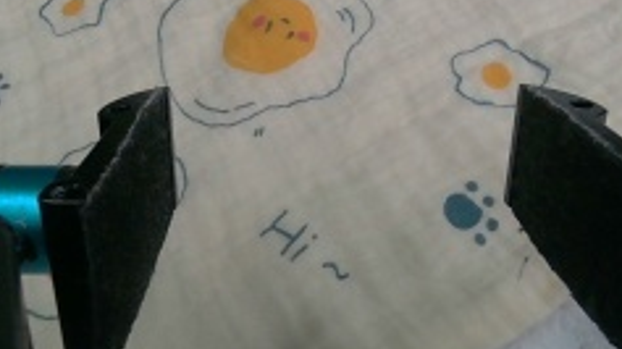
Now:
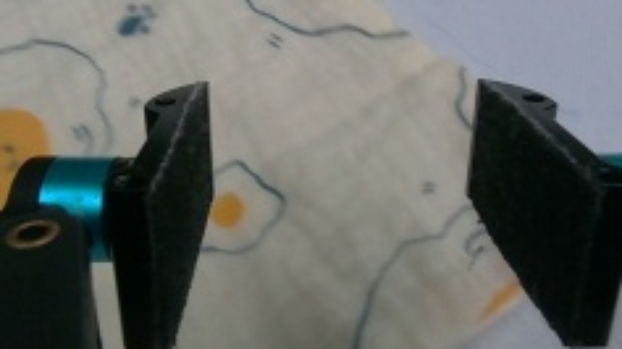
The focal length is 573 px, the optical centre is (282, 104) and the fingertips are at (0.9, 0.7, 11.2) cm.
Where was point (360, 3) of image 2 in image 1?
out of view
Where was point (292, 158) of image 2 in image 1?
[551, 37]
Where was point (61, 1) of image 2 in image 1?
out of view
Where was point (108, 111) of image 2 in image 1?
out of view
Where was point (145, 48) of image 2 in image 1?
out of view
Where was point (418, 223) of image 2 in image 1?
out of view
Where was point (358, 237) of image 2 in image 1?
out of view
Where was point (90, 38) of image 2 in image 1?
out of view
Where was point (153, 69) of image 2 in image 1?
out of view
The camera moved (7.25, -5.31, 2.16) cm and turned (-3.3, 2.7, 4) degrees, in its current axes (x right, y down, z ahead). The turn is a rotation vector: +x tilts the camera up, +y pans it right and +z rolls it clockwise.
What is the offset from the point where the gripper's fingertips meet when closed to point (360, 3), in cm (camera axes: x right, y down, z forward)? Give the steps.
Same point in image 1: out of view, so can't triangulate
Estimated depth ≈ 19.6 cm
Right of the camera = (x - centre x) * depth / focal length = (360 - 282) * 19.6 / 573 = 2.7 cm
Down from the camera = (y - centre y) * depth / focal length = (3 - 104) * 19.6 / 573 = -3.5 cm
From the fingertips = (right, down, depth) - fingertips = (2.7, -3.5, 19.6) - (0.9, 0.7, 11.2) = (1.8, -4.2, 8.4) cm
Would the fingertips close on that exact spot? no
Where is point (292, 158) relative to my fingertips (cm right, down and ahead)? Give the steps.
Same point in image 1: (551, 37)
Lens distortion: small
Without the rotation = (551, 37) rotated by (3.3, -2.7, -4) degrees = (515, -13)
Parallax in x = 515 - 292 = 223 px
Pixels from centre = 515 - 282 = 233 px
Depth = (focal length * move right - pixels from centre * move ahead) / parallax = (573 * 7.25 - 233 * 2.16) / 223 = (4154.25 - 503.28) / 223 = 3650.97 / 223 = 16.4 cm
Right of the camera = (x - centre x) * depth / focal length = (292 - 282) * 16.4 / 573 = 0.3 cm
Down from the camera = (y - centre y) * depth / focal length = (158 - 104) * 16.4 / 573 = 1.5 cm
From the fingertips = (right, down, depth) - fingertips = (0.3, 1.5, 16.4) - (0.9, 0.7, 11.2) = (-0.6, 0.8, 5.2) cm
Would the fingertips close on that exact spot? no
